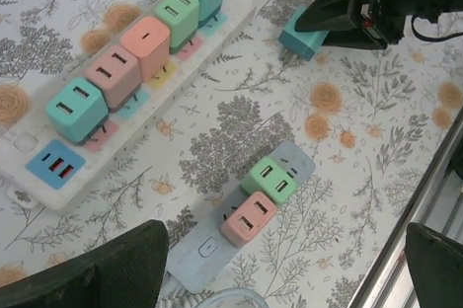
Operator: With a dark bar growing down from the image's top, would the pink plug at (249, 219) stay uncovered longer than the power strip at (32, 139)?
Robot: yes
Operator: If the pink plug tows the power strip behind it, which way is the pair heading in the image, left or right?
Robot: right
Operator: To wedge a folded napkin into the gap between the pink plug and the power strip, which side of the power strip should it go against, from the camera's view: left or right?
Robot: right
